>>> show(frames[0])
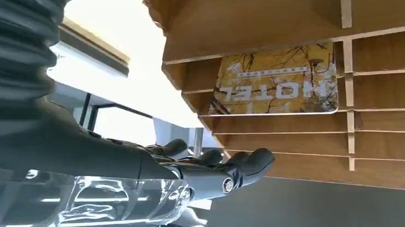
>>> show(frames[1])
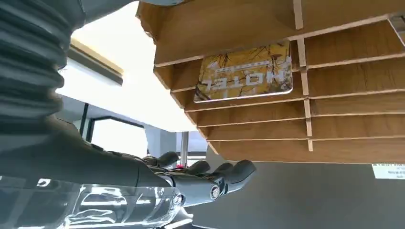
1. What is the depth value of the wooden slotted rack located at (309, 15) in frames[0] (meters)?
0.105
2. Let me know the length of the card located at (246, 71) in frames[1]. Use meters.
0.052
